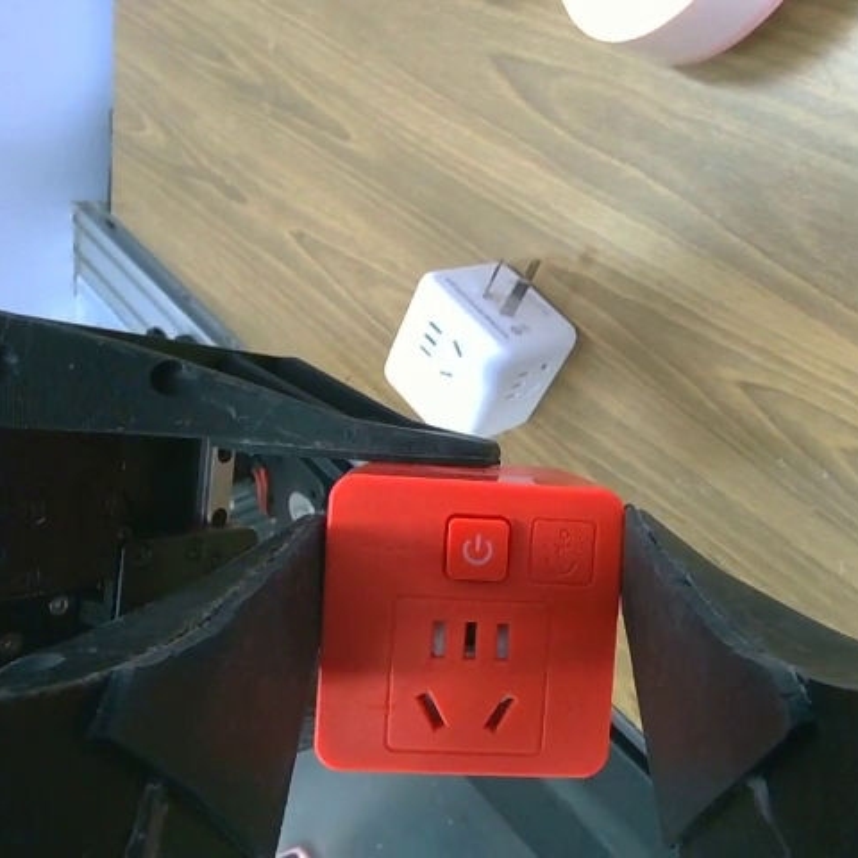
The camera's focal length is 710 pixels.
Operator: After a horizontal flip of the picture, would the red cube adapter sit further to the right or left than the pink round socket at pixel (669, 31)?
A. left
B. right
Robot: B
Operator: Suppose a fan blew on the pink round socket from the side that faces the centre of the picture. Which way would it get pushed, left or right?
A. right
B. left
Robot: A
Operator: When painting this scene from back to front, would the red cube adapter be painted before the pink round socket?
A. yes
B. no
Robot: B
